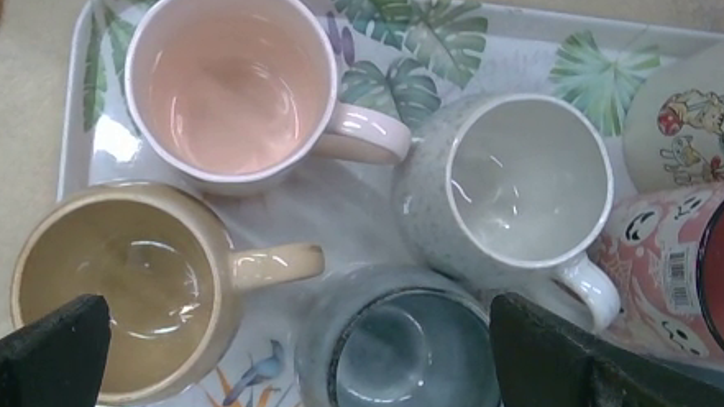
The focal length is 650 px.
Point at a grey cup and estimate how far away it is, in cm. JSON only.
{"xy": [522, 187], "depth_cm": 36.1}
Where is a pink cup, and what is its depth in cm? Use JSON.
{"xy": [232, 82], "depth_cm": 34.1}
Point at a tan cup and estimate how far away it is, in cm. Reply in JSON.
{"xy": [117, 286], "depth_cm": 33.1}
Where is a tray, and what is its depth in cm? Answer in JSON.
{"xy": [96, 32], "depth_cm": 34.4}
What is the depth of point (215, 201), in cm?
35.2
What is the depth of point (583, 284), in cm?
29.3
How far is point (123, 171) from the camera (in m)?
0.349
